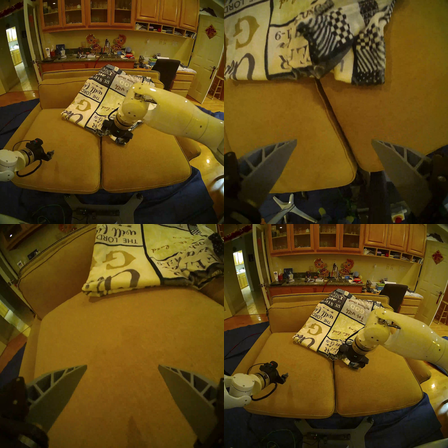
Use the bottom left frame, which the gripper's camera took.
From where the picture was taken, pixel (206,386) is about 5.6cm away.
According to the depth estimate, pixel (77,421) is 17.7cm from the camera.
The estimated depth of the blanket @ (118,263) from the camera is 39.9cm.
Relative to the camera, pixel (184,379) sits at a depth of 6.7cm.
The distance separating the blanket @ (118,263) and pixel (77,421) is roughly 49.2cm.
